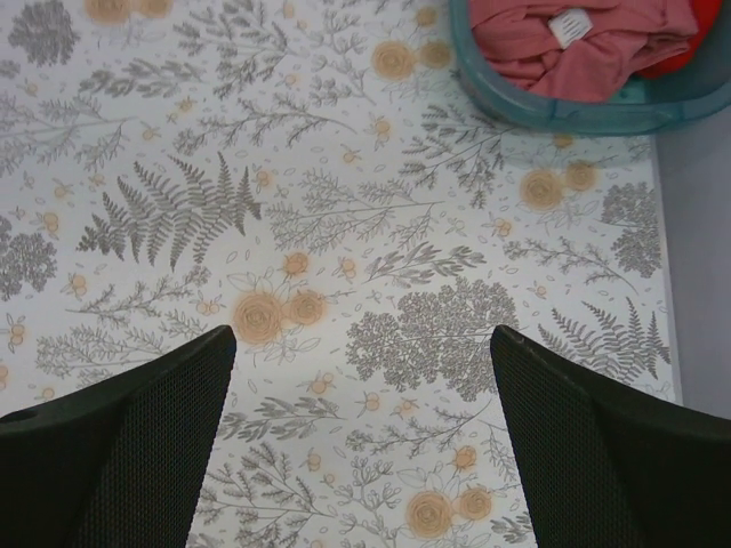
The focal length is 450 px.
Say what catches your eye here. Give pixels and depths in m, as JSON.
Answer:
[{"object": "pink shirt", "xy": [571, 40], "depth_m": 0.369}, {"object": "basket", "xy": [548, 112], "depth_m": 0.332}]

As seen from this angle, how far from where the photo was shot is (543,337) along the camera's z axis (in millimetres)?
400

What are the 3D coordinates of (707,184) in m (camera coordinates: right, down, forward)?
(0.312, -0.086, 0.404)

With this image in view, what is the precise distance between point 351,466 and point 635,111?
360 millimetres

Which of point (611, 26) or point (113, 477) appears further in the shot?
point (611, 26)

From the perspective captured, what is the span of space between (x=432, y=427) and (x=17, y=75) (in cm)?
47.3

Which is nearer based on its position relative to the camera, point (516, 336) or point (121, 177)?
point (516, 336)

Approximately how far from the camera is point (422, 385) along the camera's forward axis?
38.7 centimetres

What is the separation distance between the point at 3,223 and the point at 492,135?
1.423 feet

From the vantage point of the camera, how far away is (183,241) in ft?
1.261

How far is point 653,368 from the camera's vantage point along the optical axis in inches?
15.94

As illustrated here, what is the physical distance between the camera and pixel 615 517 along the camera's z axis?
0.075 meters

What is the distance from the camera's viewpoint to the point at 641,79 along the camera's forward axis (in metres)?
0.424

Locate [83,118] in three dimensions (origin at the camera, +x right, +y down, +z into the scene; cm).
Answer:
(-24.7, -14.1, 38.8)

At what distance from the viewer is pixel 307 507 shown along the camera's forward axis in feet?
1.216

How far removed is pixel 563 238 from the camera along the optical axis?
410 mm

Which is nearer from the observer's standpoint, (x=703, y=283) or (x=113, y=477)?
(x=113, y=477)

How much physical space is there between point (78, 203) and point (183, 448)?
35.6cm
